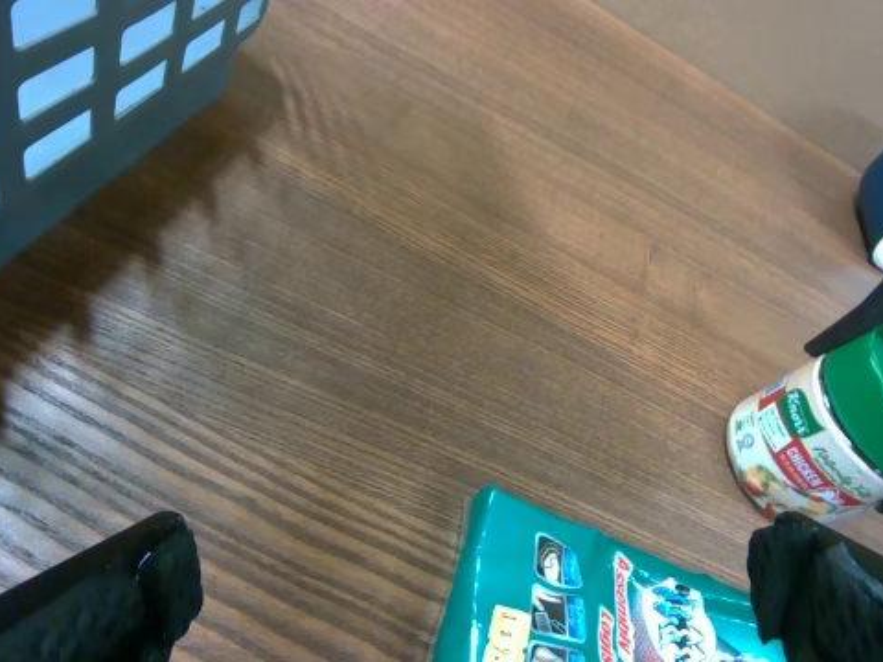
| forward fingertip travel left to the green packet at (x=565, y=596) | 66 mm |
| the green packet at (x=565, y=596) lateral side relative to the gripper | Right |
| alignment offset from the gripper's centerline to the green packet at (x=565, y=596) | 27 mm right; 91 mm down |
